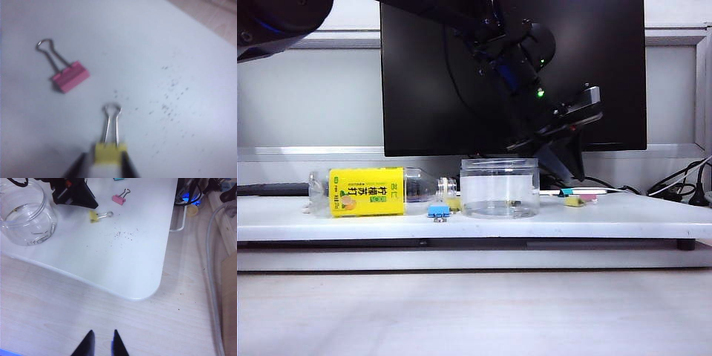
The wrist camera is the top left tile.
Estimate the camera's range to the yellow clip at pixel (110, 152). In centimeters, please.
About 13 cm.
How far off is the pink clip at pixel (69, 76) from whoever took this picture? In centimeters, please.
About 13 cm.
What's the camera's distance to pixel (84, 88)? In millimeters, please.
About 142 mm.
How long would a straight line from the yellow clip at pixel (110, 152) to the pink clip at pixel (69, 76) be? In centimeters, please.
About 7 cm.
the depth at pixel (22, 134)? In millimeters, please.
About 128 mm.
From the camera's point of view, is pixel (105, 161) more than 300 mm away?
No.
